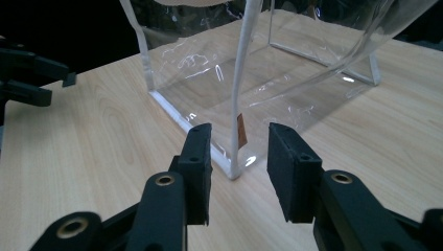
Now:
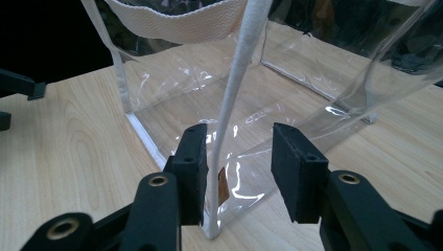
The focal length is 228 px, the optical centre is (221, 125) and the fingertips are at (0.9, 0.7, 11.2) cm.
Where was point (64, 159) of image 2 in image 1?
[99, 129]
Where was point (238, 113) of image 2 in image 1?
[250, 85]
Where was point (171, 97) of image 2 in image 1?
[189, 76]
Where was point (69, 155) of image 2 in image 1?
[103, 125]
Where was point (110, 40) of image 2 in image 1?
[136, 20]
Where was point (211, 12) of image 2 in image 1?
out of view
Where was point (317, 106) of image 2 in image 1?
[322, 74]
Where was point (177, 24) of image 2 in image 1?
out of view
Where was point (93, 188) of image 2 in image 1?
[127, 148]
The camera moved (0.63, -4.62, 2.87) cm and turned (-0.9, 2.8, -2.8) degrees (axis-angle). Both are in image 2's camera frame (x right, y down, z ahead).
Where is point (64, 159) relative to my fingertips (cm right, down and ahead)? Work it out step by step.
Match in image 1: (99, 129)
Lens distortion: small
With the camera's turn undone = (99, 129) rotated by (0.9, -2.8, 2.8) degrees = (84, 119)
Parallax in y = 119 - 159 = -40 px
Pixels from centre = 119 - 125 = -6 px
Depth = (focal length * move down - pixels from centre * move ahead) / parallax = (228 * (-4.62) - (-6) * 2.87) / (-40) = (-1053.36 - (-17.22)) / (-40) = -1036.14 / (-40) = 25.9 cm
Right of the camera = (x - centre x) * depth / focal length = (64 - 221) * 25.9 / 228 = -17.8 cm
Down from the camera = (y - centre y) * depth / focal length = (159 - 125) * 25.9 / 228 = 3.9 cm
From the fingertips = (right, down, depth) - fingertips = (-17.8, 3.9, 25.9) - (0.9, 0.7, 11.2) = (-18.7, 3.2, 14.7) cm
Between the fingers? no
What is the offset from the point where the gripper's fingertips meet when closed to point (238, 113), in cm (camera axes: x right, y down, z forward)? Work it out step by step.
Match in image 1: (250, 85)
Lens distortion: small
With the camera's turn undone = (250, 85) rotated by (0.9, -2.8, 2.8) degrees = (241, 83)
Parallax in y = 83 - 113 = -30 px
Pixels from centre = 83 - 125 = -42 px
Depth = (focal length * move down - pixels from centre * move ahead) / parallax = (228 * (-4.62) - (-42) * 2.87) / (-30) = (-1053.36 - (-120.54)) / (-30) = -932.82 / (-30) = 31.1 cm
Right of the camera = (x - centre x) * depth / focal length = (238 - 221) * 31.1 / 228 = 2.3 cm
Down from the camera = (y - centre y) * depth / focal length = (113 - 125) * 31.1 / 228 = -1.6 cm
From the fingertips = (right, down, depth) - fingertips = (2.3, -1.6, 31.1) - (0.9, 0.7, 11.2) = (1.4, -2.3, 19.9) cm
Between the fingers? no
